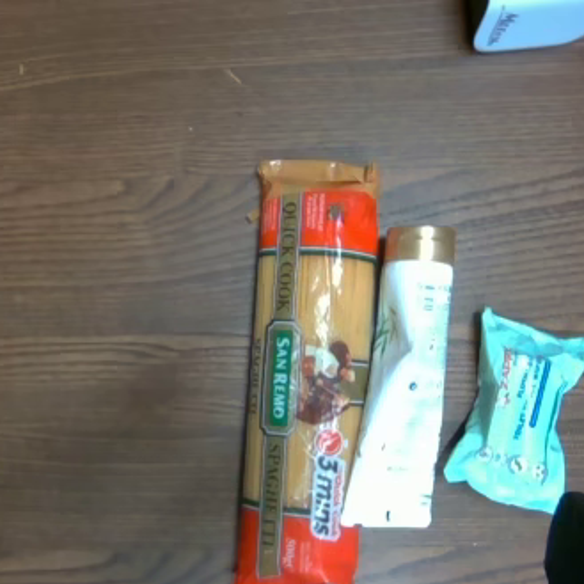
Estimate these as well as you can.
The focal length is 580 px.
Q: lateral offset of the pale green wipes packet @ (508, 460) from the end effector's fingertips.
0.190 metres right
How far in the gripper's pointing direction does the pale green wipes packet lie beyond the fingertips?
0.243 metres
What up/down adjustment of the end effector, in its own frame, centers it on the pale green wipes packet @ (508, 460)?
0.188 metres down
